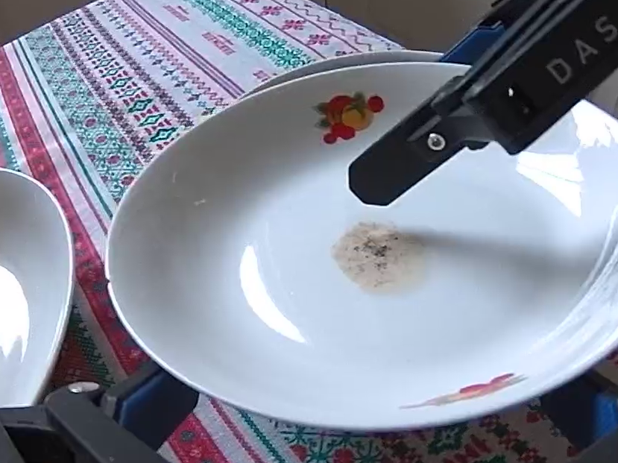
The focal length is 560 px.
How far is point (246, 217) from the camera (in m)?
0.192
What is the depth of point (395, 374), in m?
0.145
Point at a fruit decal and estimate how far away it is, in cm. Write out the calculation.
Position in the image: (346, 115)
Edge pixels: (318, 123), (384, 106)
Span in pixels = √((384 - 318)² + (123 - 106)²) = 68 px
True span ≈ 2.9 cm
Distance = focal length · true span / span in pixels = 560 · 2.9 / 68 = 23.9 cm
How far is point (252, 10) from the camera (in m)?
0.366
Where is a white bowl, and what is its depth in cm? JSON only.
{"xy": [516, 271], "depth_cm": 16.7}
